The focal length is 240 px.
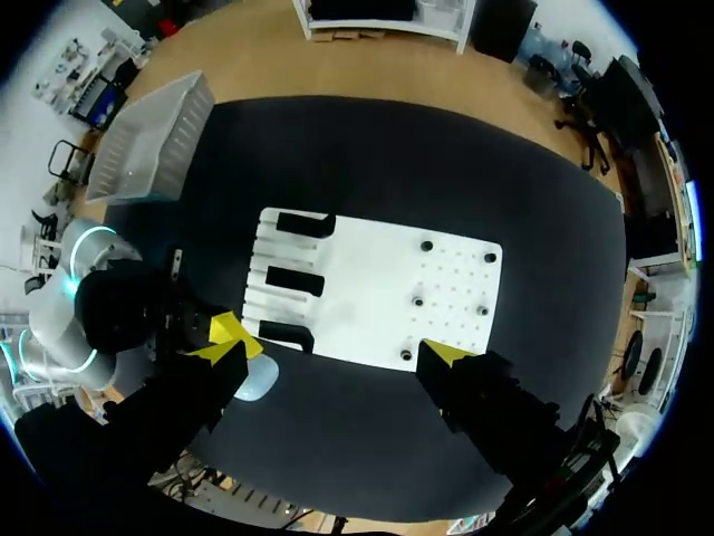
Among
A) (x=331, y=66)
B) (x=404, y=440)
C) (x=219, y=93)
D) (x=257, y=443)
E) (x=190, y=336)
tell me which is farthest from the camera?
(x=219, y=93)

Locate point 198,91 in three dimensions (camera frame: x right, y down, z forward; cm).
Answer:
(-24.1, -28.5, 26.3)

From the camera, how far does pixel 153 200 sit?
29.6 cm

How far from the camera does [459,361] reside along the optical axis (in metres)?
0.08

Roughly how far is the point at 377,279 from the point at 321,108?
25.1 centimetres

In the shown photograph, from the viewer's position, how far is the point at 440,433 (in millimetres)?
227

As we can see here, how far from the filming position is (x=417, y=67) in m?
1.05

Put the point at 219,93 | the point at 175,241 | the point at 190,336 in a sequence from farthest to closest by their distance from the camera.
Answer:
the point at 219,93, the point at 175,241, the point at 190,336

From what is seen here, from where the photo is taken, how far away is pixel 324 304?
259 mm

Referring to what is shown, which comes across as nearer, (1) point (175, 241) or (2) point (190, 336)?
(2) point (190, 336)

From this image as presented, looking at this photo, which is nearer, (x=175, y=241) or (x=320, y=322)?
(x=320, y=322)

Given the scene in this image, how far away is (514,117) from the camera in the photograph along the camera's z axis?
0.94 m

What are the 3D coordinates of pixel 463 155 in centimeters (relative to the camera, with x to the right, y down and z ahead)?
(15.7, -13.6, 25.5)

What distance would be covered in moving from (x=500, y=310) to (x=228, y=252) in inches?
13.83

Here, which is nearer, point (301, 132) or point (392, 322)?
point (392, 322)

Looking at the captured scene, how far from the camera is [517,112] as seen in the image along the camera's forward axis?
93.3 cm

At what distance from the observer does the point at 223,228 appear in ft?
0.96

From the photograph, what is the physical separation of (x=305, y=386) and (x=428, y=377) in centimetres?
21.4

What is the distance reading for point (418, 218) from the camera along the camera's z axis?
0.843ft

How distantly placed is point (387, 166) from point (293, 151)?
0.12 metres

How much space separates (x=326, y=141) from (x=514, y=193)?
260 millimetres

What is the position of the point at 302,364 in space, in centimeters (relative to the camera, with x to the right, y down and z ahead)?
(-4.6, 12.4, 26.1)

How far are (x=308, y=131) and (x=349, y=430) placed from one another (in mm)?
400
